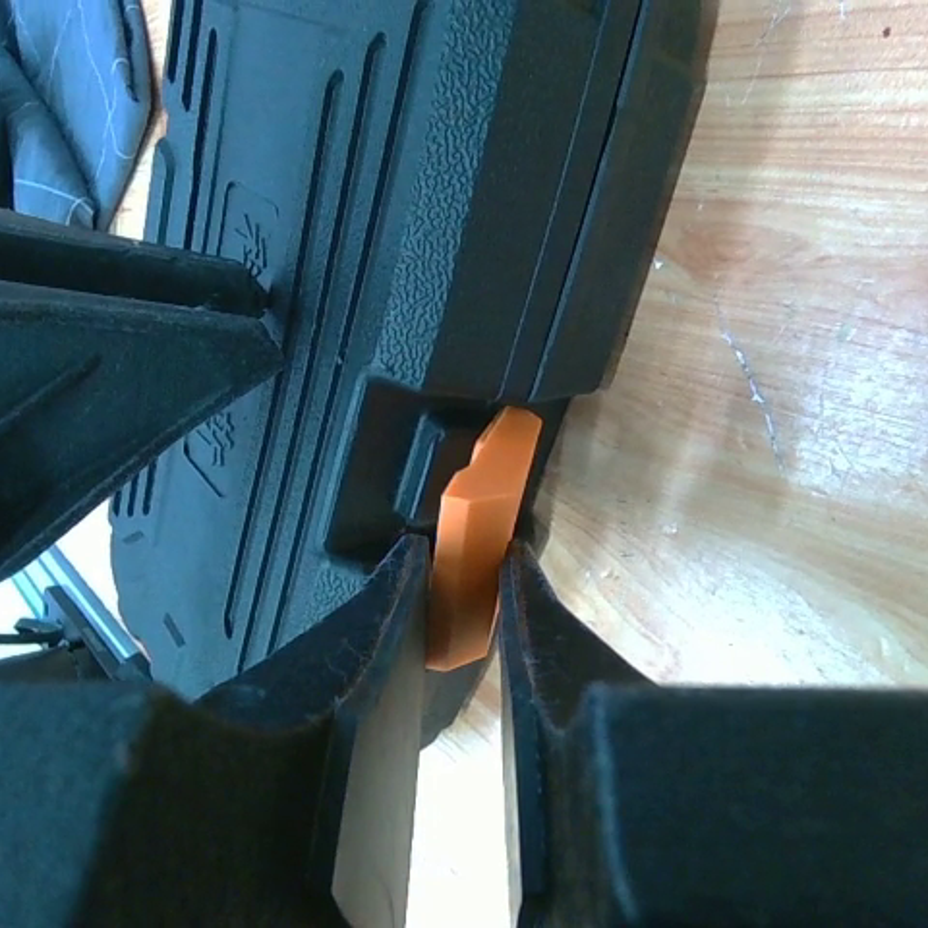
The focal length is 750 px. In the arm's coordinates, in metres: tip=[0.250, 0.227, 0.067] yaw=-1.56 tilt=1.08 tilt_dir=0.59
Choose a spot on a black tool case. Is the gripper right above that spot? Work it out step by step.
Black tool case: at (435, 174)
Spot straight below the gripper: (628, 533)
Gap right in the image ≈ 0.010 m, ignoring height (the point only appears left of the landing spot because of the viewpoint)
Gap up in the image ≈ 0.069 m
Image right, in the arm's axes = (cos(yaw), sin(yaw)) = (cos(-1.56), sin(-1.56)) = (0.011, -1.000)
Image up, in the arm's axes = (-sin(yaw), cos(yaw)) = (1.000, 0.011)
Move = gap right · image right + gap up · image up = 0.010 · (0.011, -1.000) + 0.069 · (1.000, 0.011) = (0.069, -0.009) m
Goal = tip + move = (0.250, 0.227) + (0.069, -0.009) = (0.319, 0.218) m
Distance to move = √(0.069² + (-0.009)²) = 0.070 m
Lined up (within 0.02 m)? 0.070 ≥ 0.02, so no
